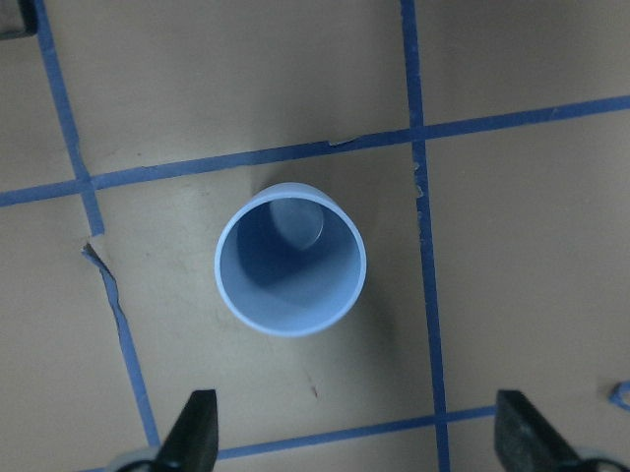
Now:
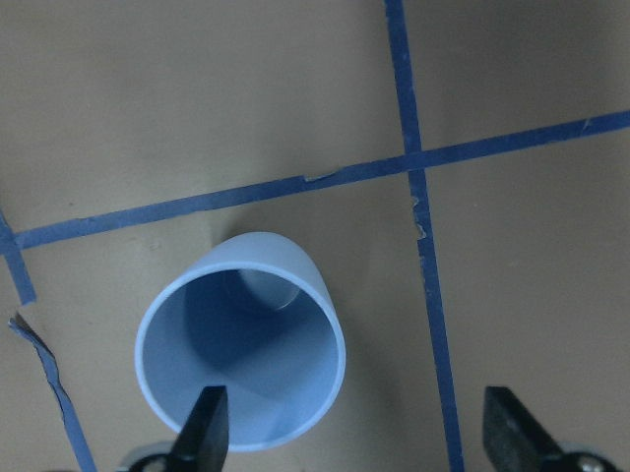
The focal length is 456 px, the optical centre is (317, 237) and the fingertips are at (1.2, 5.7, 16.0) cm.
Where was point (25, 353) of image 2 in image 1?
[91, 276]
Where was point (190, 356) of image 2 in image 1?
[241, 273]
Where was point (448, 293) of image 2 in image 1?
[438, 243]
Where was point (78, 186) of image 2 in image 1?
[146, 140]
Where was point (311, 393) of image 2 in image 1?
[332, 303]
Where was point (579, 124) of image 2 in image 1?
[550, 110]
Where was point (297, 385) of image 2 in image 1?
[321, 298]
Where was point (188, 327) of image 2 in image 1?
[240, 255]
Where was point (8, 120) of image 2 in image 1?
[92, 83]
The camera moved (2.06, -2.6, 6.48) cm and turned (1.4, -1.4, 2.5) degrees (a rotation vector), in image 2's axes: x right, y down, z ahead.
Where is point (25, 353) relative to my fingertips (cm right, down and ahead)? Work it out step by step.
In image 1: (91, 276)
Lens distortion: small
Corrected for the turn = (91, 276) rotated by (-1.4, 1.4, -2.5) degrees = (106, 296)
Disparity in x = 106 − 25 = 81 px
Pixels from centre = 106 − 317 = -211 px
Depth = (focal length × move right − pixels from centre × move ahead) / disparity = (456 × 2.06 − (-211) × 6.48) / 81 = (939.36 − (-1367.28)) / 81 = 2306.64 / 81 = 28.5 cm
Right of the camera = (x − centre x) × depth / focal length = (25 − 317) × 28.5 / 456 = -18.2 cm
Down from the camera = (y − centre y) × depth / focal length = (353 − 237) × 28.5 / 456 = 7.2 cm
Offset = (right, down, depth) − fingertips = (-18.2, 7.2, 28.5) − (1.2, 5.7, 16.0) = (-19.4, 1.5, 12.5) cm
Would closing now pinch that exact spot? no
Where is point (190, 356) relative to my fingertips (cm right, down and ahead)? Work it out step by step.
In image 1: (241, 273)
Lens distortion: small
Corrected for the turn = (241, 273) rotated by (-1.4, 1.4, -2.5) degrees = (254, 287)
Disparity in y = 287 − 356 = -69 px
Pixels from centre = 287 − 237 = 50 px
Depth = (focal length × move down − pixels from centre × move ahead) / disparity = (456 × (-2.6) − 50 × 6.48) / (-69) = (-1185.6 − 324) / (-69) = -1509.6 / (-69) = 21.9 cm
Right of the camera = (x − centre x) × depth / focal length = (190 − 317) × 21.9 / 456 = -6.1 cm
Down from the camera = (y − centre y) × depth / focal length = (356 − 237) × 21.9 / 456 = 5.7 cm
Offset = (right, down, depth) − fingertips = (-6.1, 5.7, 21.9) − (1.2, 5.7, 16.0) = (-7.3, 0.0, 5.9) cm
Would closing now pinch that exact spot? no
